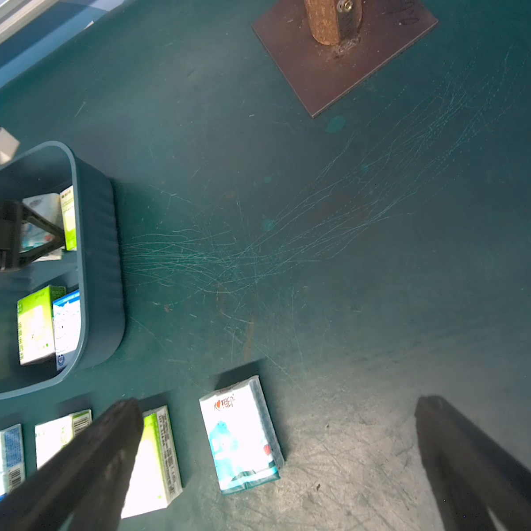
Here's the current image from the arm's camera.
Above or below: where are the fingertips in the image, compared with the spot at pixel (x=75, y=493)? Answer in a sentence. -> In the image, the fingertips are above the spot at pixel (x=75, y=493).
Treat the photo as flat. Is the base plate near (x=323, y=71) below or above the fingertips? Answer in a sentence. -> In the photo, the base plate near (x=323, y=71) is above the fingertips.
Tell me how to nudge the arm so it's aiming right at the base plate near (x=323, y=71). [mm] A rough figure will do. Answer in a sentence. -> It needs 53mm to the right and 108mm up.
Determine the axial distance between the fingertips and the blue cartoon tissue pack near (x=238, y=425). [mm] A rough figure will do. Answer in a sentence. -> That'd be 106mm.
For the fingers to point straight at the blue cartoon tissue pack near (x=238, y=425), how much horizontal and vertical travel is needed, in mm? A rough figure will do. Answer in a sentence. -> It needs 30mm to the left and 151mm down.
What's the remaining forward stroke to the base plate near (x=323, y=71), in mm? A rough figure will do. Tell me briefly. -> 306mm from the fingertips.
